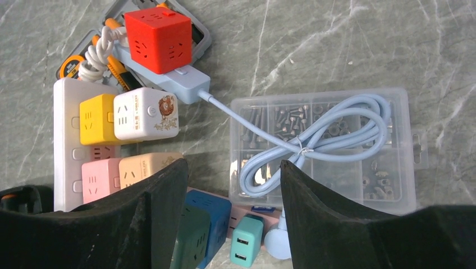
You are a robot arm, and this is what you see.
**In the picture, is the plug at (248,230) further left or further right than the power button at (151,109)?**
right

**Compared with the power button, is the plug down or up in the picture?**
down

